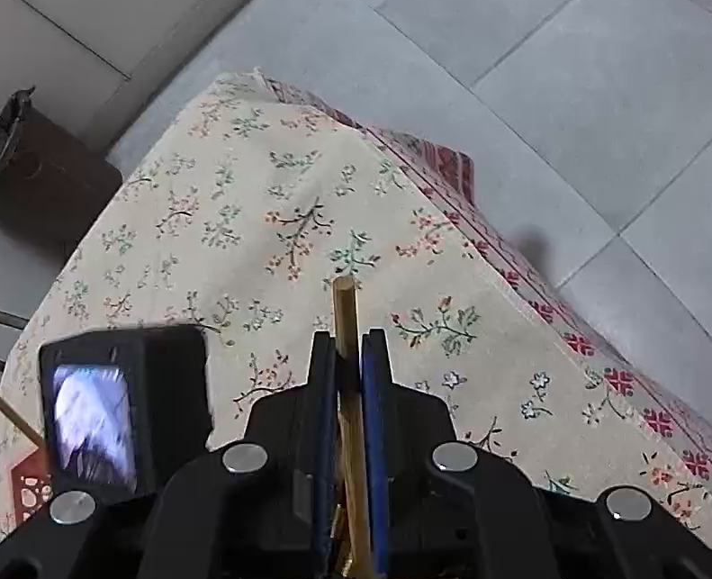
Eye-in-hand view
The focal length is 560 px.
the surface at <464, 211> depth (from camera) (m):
0.342
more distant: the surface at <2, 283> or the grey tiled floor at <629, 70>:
surface at <2, 283>
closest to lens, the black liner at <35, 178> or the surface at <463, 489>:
surface at <463, 489>
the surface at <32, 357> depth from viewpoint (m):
0.552
